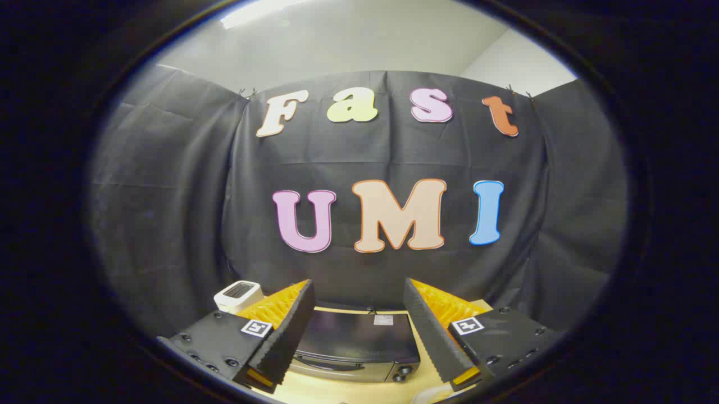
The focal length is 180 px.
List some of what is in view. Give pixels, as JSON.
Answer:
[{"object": "black cloth wall", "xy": [168, 197]}, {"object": "handle bar", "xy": [328, 366]}]

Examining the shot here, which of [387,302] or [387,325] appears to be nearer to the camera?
[387,325]

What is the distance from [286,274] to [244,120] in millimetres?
1062

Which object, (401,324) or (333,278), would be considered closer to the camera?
(401,324)

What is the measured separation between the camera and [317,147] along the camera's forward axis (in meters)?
0.745

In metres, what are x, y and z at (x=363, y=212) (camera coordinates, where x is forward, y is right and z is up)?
(0.704, -0.003, -0.016)

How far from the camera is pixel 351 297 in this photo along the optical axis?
74.6 cm

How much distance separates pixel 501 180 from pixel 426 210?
1.295ft

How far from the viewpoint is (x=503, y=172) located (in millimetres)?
625

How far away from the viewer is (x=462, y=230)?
665 mm

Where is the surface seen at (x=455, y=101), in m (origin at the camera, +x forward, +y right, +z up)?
(0.645, 0.432, 0.588)

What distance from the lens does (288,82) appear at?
2.631 feet

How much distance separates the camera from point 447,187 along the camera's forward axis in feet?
2.168

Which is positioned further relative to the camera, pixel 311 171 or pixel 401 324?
pixel 311 171

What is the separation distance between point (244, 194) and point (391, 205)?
733 mm

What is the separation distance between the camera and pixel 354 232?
2.354 feet

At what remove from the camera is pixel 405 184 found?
0.681 meters

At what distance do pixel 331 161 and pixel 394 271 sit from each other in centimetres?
57.8
